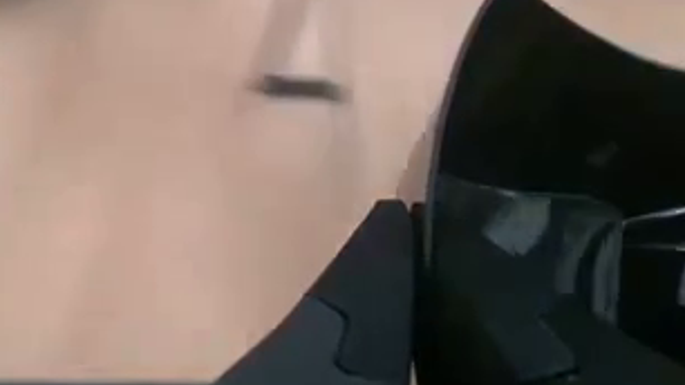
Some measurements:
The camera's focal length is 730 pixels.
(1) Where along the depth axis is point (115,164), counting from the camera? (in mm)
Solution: About 371mm.
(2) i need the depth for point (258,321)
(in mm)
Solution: About 366mm.
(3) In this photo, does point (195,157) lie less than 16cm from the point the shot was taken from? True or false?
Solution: False.
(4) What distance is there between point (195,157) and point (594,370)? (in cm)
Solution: About 33.7cm.
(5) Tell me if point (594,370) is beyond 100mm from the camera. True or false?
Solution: False.
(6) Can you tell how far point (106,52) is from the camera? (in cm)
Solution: About 39.0cm.
